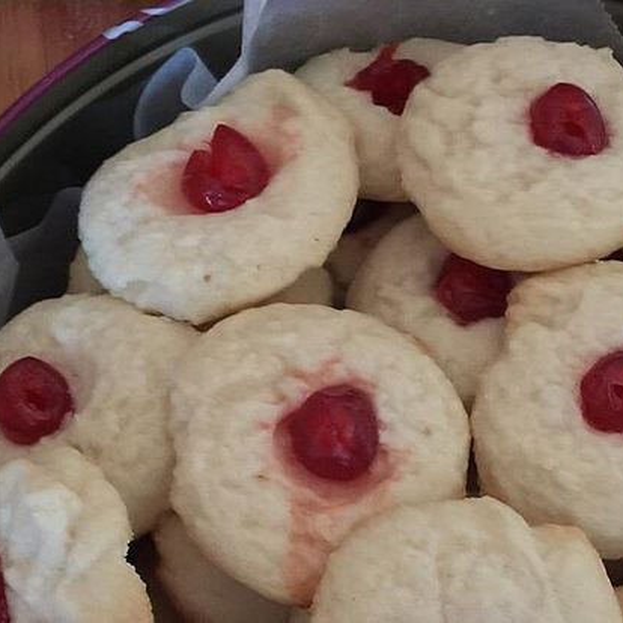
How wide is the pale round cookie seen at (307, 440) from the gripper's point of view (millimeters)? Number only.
50

